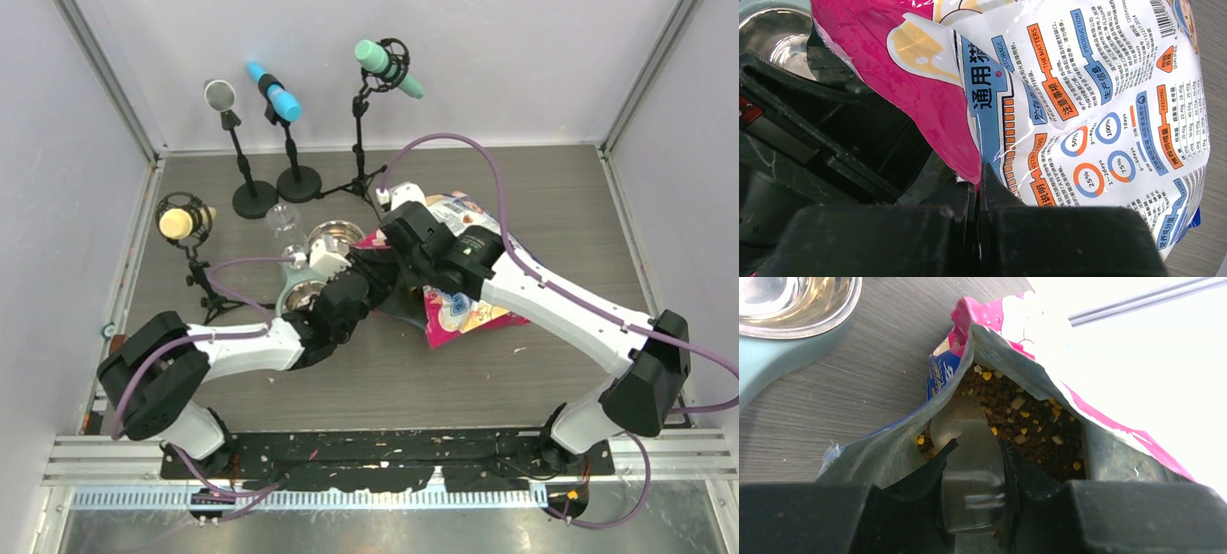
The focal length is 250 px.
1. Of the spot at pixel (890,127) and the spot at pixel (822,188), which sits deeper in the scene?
the spot at pixel (890,127)
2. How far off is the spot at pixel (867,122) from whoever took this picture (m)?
0.149 m
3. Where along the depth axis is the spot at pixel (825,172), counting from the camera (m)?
0.124 m
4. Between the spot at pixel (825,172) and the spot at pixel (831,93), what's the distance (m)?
0.043 m
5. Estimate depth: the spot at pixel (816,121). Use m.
0.133 m
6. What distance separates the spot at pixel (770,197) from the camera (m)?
0.117 m
